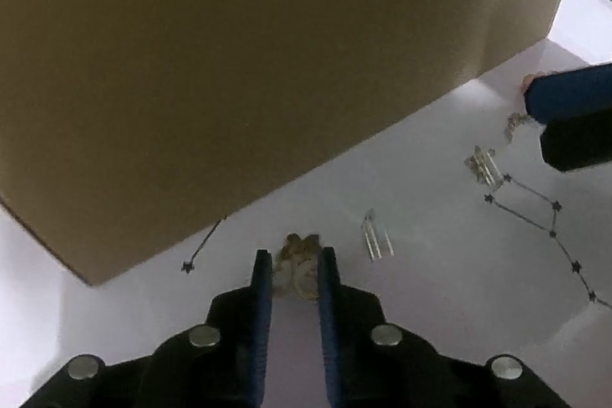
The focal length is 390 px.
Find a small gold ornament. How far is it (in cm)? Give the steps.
Location: (301, 263)
Edge pixels: (294, 294), (299, 235)
Size in the image = √((299 − 294)² + (294 − 235)²) = 59 px
True size ≈ 2.1 cm
Distance = focal length × true size ÷ size in the image = 390 × 2.1 ÷ 59 = 13.9 cm
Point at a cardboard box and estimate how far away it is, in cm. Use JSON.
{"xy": [228, 46], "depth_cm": 9.3}
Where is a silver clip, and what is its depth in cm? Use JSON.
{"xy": [374, 237], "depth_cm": 13.7}
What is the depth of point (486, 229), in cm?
13.6
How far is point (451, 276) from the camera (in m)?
0.126
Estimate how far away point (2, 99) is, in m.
0.066
